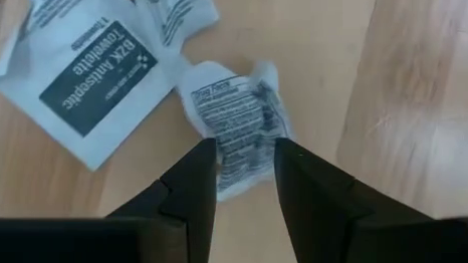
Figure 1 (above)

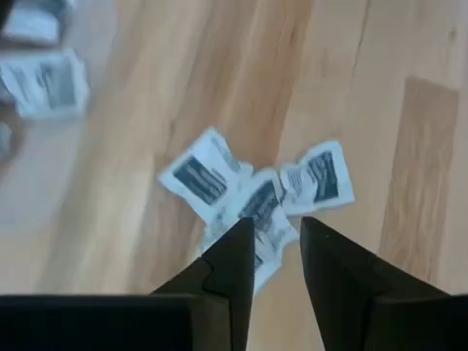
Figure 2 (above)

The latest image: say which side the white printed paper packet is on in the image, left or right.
right
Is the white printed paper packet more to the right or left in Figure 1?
left
